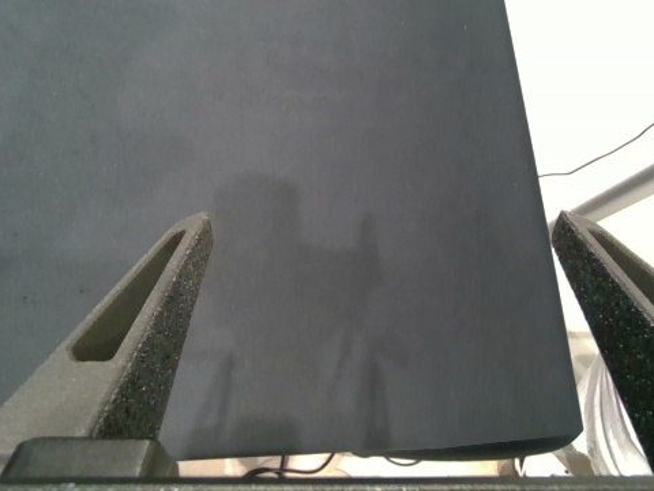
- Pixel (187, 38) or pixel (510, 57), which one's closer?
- Pixel (187, 38).
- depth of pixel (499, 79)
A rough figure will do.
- 42 centimeters.
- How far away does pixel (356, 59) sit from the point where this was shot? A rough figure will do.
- 40 centimeters.
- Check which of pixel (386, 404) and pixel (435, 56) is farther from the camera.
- Pixel (435, 56).
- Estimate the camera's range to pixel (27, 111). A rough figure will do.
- 33 centimeters.
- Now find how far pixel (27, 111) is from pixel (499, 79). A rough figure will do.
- 40 centimeters.
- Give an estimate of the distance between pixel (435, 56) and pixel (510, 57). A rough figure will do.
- 8 centimeters.
